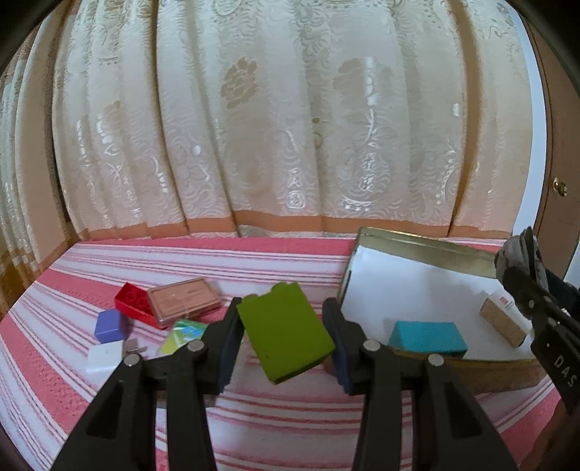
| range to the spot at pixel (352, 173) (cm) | 32.8 |
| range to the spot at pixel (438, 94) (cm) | 23.2 |
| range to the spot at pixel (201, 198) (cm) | 34.9 |
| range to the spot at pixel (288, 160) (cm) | 31.4 |
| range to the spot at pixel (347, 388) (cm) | 6.6 |
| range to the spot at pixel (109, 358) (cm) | 14.1 |
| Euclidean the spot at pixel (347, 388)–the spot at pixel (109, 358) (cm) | 20.9 |
